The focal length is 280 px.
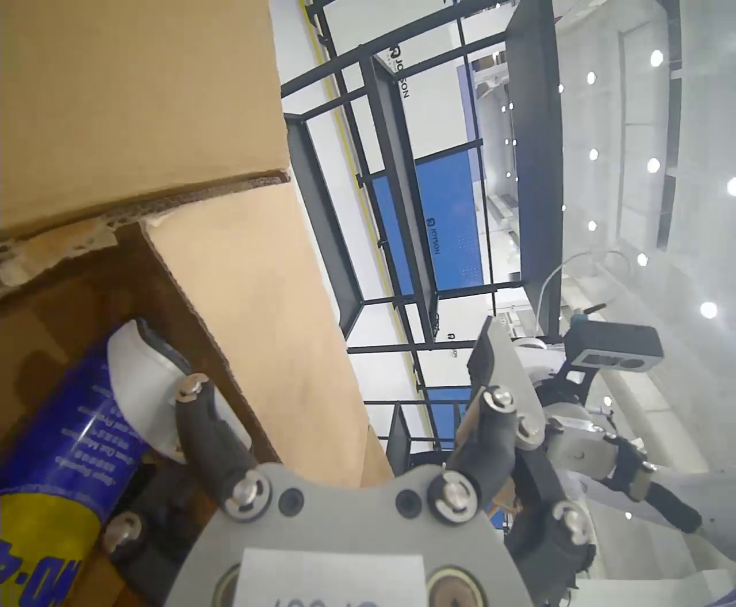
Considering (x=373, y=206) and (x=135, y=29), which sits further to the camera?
(x=373, y=206)

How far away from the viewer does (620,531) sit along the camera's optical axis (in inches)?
111.43

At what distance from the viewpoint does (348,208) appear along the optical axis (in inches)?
104.84

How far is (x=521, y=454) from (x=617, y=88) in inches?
221.96

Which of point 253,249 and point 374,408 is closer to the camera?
point 253,249

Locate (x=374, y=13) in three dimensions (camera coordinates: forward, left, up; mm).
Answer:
(1972, -172, 2275)

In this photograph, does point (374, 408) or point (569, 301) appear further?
point (569, 301)

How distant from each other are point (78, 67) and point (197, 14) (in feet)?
0.20

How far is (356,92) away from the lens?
84.2 centimetres

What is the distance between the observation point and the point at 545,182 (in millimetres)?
615

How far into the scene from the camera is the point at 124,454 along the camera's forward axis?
0.492ft

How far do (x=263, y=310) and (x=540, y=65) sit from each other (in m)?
0.74

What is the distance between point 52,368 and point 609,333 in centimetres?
41.7

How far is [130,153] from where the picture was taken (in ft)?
0.26

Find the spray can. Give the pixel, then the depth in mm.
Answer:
(62, 461), 124 mm

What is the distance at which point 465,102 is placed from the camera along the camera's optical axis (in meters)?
2.15

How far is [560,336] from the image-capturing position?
732 mm

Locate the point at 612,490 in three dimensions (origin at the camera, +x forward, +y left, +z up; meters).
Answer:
(0.222, -0.230, -0.160)
